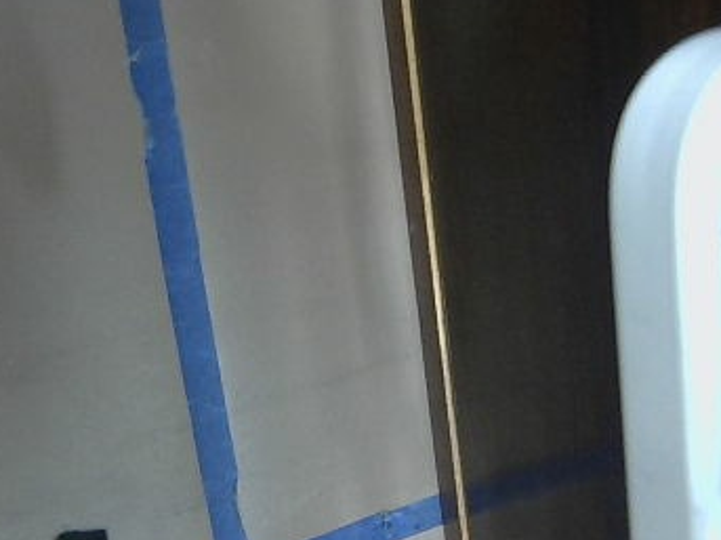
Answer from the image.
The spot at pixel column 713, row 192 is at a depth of 115 mm.
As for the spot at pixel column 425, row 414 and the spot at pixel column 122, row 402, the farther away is the spot at pixel column 425, row 414.
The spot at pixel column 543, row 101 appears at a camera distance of 193 mm.
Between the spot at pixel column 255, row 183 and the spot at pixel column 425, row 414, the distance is 88 mm.
